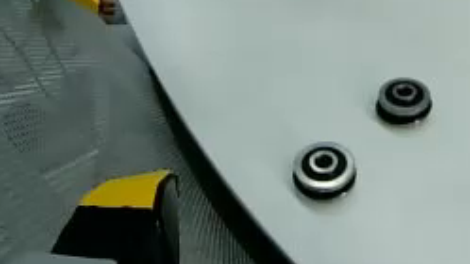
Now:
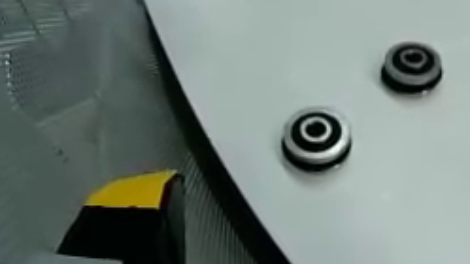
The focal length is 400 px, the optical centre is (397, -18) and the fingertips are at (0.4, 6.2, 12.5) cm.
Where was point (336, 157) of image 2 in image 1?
[344, 185]
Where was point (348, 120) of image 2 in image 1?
[351, 152]
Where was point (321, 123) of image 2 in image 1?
[328, 156]
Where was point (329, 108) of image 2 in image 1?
[333, 142]
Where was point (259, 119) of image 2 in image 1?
[269, 156]
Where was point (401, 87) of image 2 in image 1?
[395, 119]
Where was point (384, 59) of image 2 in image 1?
[377, 94]
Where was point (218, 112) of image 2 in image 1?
[228, 152]
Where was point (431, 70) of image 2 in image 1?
[421, 102]
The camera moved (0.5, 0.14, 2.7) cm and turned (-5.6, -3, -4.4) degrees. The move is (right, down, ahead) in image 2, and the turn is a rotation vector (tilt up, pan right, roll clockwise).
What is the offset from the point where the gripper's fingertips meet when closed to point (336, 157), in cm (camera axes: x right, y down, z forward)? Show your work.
Match in image 1: (344, 185)
Lens distortion: too large to triangulate
Depth ~ 22.1 cm
Right of the camera ~ -3.6 cm
Down from the camera ~ 10.4 cm
Offset = (right, down, depth) - fingertips = (-3.6, 10.4, 22.1) - (0.4, 6.2, 12.5) = (-4.0, 4.2, 9.6) cm
Between the fingers? no
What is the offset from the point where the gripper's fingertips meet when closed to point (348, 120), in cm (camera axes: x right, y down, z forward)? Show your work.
Match in image 1: (351, 152)
Lens distortion: too large to triangulate
Depth ~ 26.1 cm
Right of the camera ~ -3.3 cm
Down from the camera ~ 9.4 cm
Offset = (right, down, depth) - fingertips = (-3.3, 9.4, 26.1) - (0.4, 6.2, 12.5) = (-3.7, 3.2, 13.6) cm
Between the fingers? no
